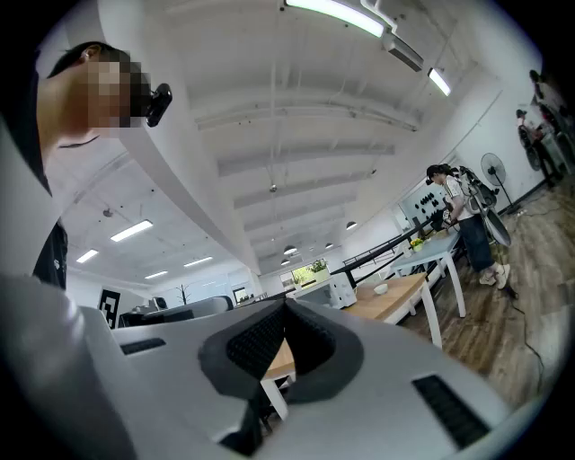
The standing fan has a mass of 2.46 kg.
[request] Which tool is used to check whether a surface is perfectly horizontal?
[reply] A spirit level.
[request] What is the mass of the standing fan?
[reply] The mass of the standing fan is 2.46 kg.
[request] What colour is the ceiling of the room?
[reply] The ceiling is white.
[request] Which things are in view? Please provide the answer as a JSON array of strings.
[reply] ["gripper", "people", "tables", "bowl", "standing fan", "ceiling lights", "wooden floor", "cable"]
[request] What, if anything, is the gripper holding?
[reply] Nothing.
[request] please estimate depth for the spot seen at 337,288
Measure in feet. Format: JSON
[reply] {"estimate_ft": 3.1}
